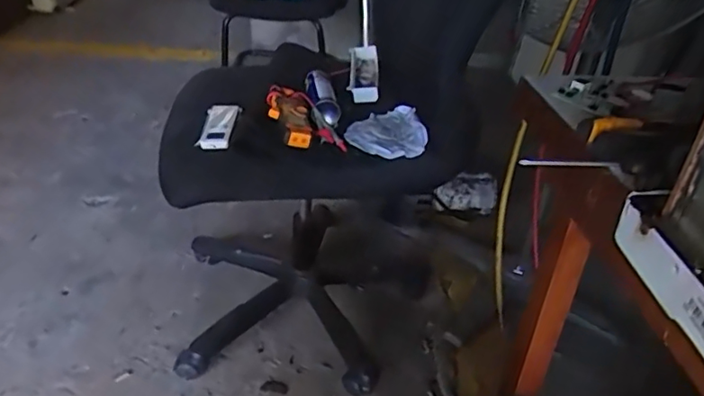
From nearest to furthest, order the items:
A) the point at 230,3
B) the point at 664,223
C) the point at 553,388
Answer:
the point at 664,223, the point at 553,388, the point at 230,3

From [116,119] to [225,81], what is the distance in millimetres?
1078

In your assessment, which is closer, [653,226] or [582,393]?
[653,226]

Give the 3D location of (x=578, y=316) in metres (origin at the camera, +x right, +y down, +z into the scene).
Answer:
(0.531, 0.278, 1.314)

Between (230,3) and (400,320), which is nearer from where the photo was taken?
(400,320)

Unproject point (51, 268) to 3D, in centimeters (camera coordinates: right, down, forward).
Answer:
(-77.9, 18.3, 145.4)

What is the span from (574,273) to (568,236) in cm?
6.3

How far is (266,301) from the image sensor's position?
1.285 metres

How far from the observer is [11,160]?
1.854 metres

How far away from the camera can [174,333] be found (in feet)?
4.123

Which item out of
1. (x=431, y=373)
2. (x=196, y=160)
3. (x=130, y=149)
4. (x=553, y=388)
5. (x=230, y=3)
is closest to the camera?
(x=196, y=160)

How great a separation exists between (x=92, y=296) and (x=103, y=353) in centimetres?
19.7

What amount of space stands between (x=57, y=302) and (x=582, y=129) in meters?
1.251

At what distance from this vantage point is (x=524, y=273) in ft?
4.590

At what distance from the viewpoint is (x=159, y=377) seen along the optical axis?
1.166m

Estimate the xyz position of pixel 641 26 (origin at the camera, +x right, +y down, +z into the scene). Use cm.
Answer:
(45.3, -26.8, 87.6)

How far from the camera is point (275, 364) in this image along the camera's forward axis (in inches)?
47.81

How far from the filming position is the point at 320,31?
2127 millimetres

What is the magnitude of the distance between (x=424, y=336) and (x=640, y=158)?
931 mm

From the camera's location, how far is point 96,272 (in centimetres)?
144.2

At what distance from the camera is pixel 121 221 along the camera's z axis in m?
1.595

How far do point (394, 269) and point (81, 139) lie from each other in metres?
1.208

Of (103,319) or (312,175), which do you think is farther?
(103,319)
